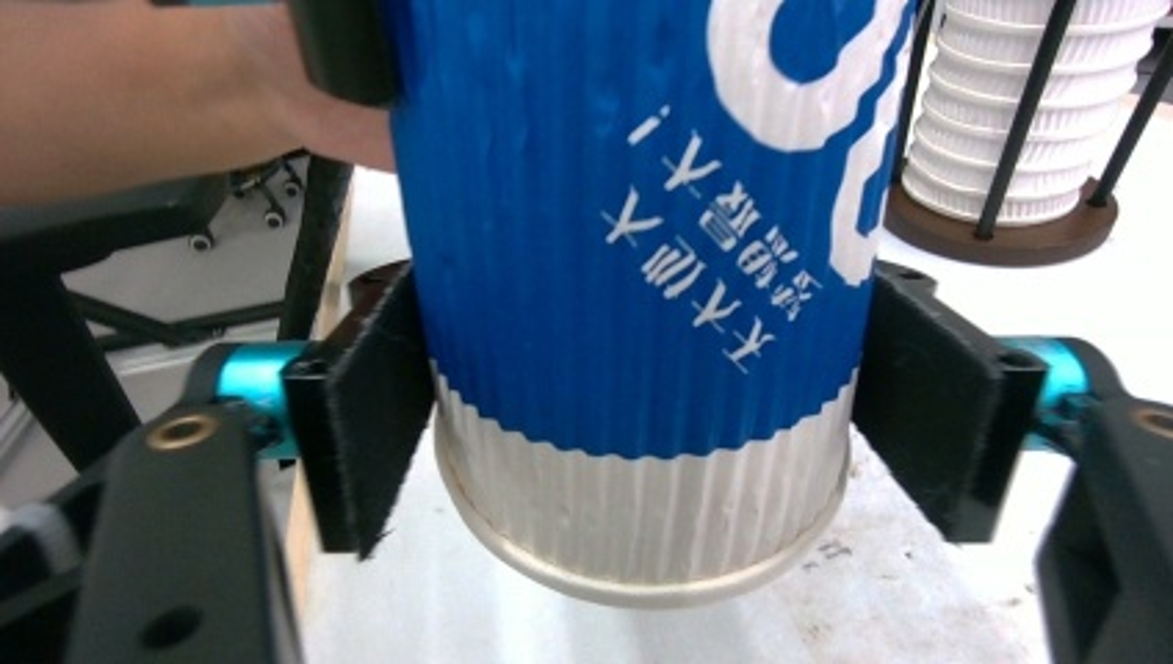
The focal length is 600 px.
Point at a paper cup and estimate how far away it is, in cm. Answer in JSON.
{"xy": [645, 161], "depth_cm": 6.0}
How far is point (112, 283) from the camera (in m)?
1.70
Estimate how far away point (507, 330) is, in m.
0.07
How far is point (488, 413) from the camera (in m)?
0.08
